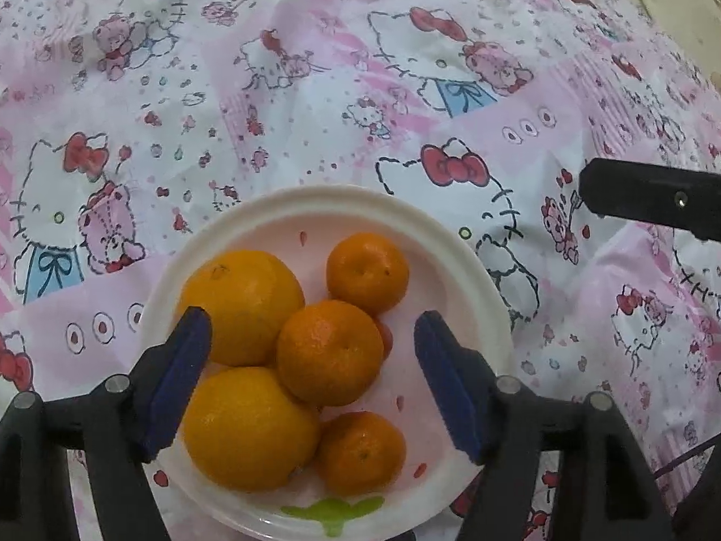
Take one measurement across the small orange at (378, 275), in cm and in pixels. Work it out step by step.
Real size ≈ 4.3 cm
Endpoints: (329, 254), (406, 288)
Size in pixels = √((406 - 329)² + (288 - 254)²) = 84 px
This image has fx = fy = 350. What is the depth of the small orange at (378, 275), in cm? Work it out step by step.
Depth = focal length × real size / size in pixels = 350 × 4.3 / 84 = 17.9 cm
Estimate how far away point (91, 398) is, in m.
0.064
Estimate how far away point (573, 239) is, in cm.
19.7
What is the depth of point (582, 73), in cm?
22.8
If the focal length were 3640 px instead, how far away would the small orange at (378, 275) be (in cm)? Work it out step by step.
Depth = focal length × real size / size in pixels = 3640 × 4.3 / 84 = 186.3 cm
